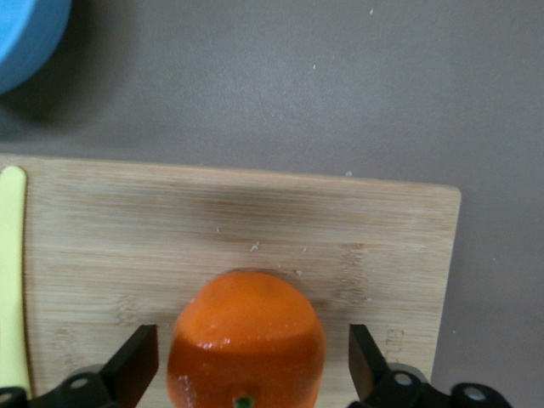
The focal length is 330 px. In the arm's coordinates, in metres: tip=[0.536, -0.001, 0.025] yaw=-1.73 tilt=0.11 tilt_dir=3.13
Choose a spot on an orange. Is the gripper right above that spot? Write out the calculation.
Orange: pixel (247, 341)
Where the gripper would land: (254, 331)
Error right in the picture ≈ 0.000 m
Error up in the picture ≈ 0.014 m, ignoring height (the point only appears below the landing spot because of the viewpoint)
Picture right, in the arm's axes = (cos(yaw), sin(yaw)) = (cos(-1.73), sin(-1.73)) = (-0.159, -0.987)
Picture up, in the arm's axes = (-sin(yaw), cos(yaw)) = (0.987, -0.159)
Move = error right × picture right + error up × picture up = 0.000 × (-0.159, -0.987) + 0.014 × (0.987, -0.159) = (0.014, -0.002) m
New position = tip + move = (0.536, -0.001) + (0.014, -0.002) = (0.550, -0.003) m
Distance to move = √(0.014² + (-0.002)²) = 0.014 m
Lined up (within 0.02 m)? 0.014 < 0.02, so yes
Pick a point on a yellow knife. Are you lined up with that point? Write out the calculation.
Yellow knife: pixel (13, 281)
Where the gripper would land: (254, 331)
Error right in the picture ≈ -0.127 m
Error up in the picture ≈ 0.023 m
Picture right, in the arm's axes = (cos(yaw), sin(yaw)) = (cos(-1.73), sin(-1.73)) = (-0.159, -0.987)
Picture up, in the arm's axes = (-sin(yaw), cos(yaw)) = (0.987, -0.159)
Move = error right × picture right + error up × picture up = -0.127 × (-0.159, -0.987) + 0.023 × (0.987, -0.159) = (0.043, 0.122) m
New position = tip + move = (0.536, -0.001) + (0.043, 0.122) = (0.579, 0.121) m
Distance to move = √(0.043² + 0.122²) = 0.129 m
Lined up (within 0.02 m)? 0.129 ≥ 0.02, so no
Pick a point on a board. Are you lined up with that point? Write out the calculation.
Board: pixel (128, 239)
Where the gripper would land: (254, 331)
Error right in the picture ≈ -0.066 m
Error up in the picture ≈ 0.043 m
Picture right, in the arm's axes = (cos(yaw), sin(yaw)) = (cos(-1.73), sin(-1.73)) = (-0.159, -0.987)
Picture up, in the arm's axes = (-sin(yaw), cos(yaw)) = (0.987, -0.159)
Move = error right × picture right + error up × picture up = -0.066 × (-0.159, -0.987) + 0.043 × (0.987, -0.159) = (0.053, 0.058) m
New position = tip + move = (0.536, -0.001) + (0.053, 0.058) = (0.589, 0.057) m
Distance to move = √(0.053² + 0.058²) = 0.079 m
Lined up (within 0.02 m)? 0.079 ≥ 0.02, so no
